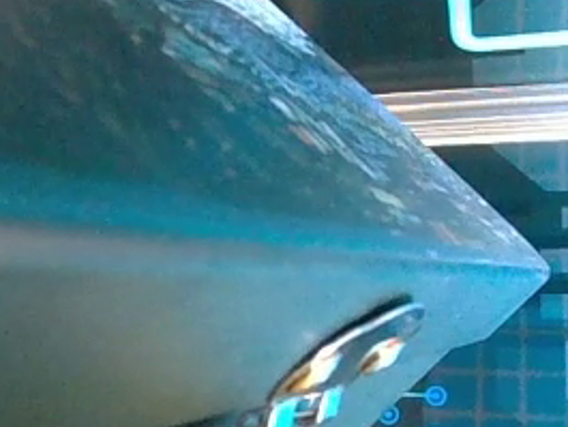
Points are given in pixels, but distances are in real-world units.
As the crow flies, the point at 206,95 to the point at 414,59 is 72.5 cm.
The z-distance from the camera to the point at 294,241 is 7.1 cm.
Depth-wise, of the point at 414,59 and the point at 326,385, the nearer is the point at 326,385.
